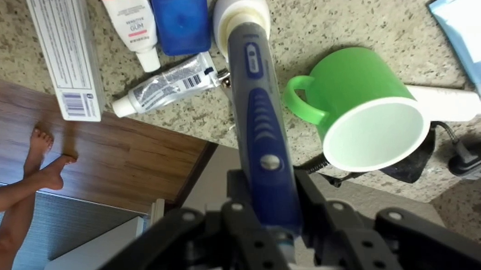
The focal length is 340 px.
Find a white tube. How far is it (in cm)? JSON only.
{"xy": [126, 2], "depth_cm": 25.8}
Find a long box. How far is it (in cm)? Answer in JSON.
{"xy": [57, 6], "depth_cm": 23.8}
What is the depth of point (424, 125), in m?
0.252
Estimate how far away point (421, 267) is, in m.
0.114
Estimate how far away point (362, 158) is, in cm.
27.7
